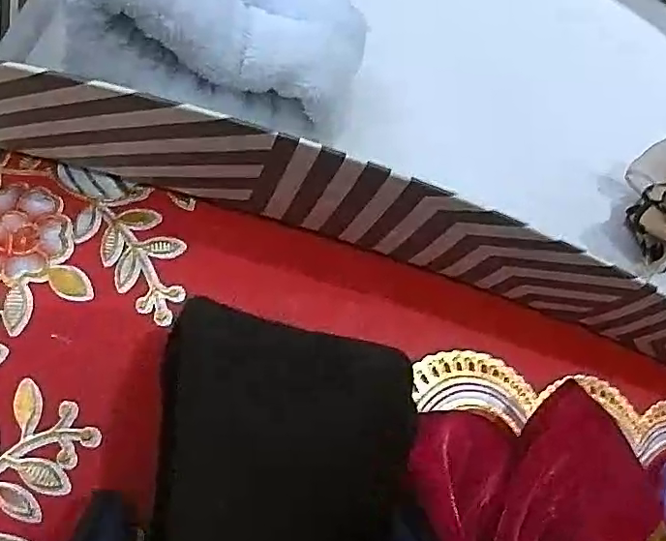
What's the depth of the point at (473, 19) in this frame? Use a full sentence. From the lens, the point at (473, 19) is about 22.5 centimetres away.
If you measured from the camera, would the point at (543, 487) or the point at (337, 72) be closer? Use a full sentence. Comparing how far the point at (543, 487) and the point at (337, 72) are from the camera, the nearer is the point at (543, 487).
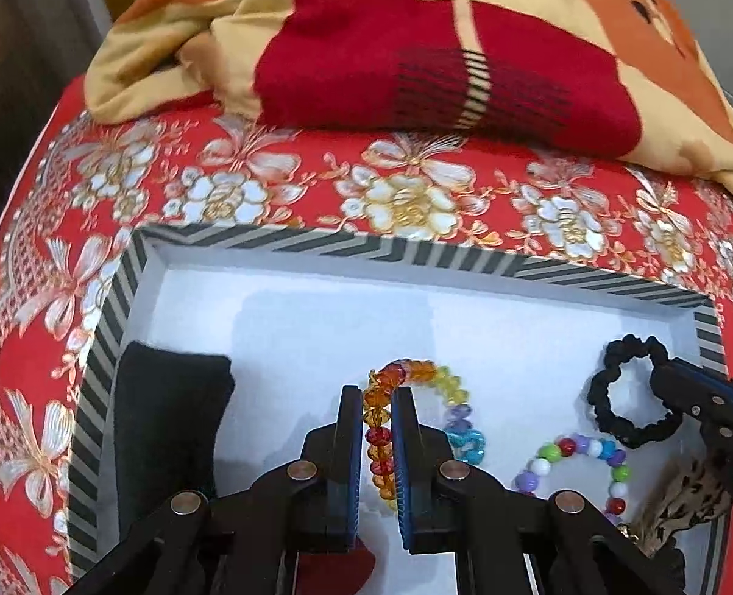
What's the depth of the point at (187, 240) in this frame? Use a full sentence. From the lens, the point at (187, 240) is about 16.0 centimetres away.
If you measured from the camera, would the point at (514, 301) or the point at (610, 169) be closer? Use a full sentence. Comparing how far the point at (514, 301) and the point at (610, 169) are from the camera, the nearer is the point at (514, 301).
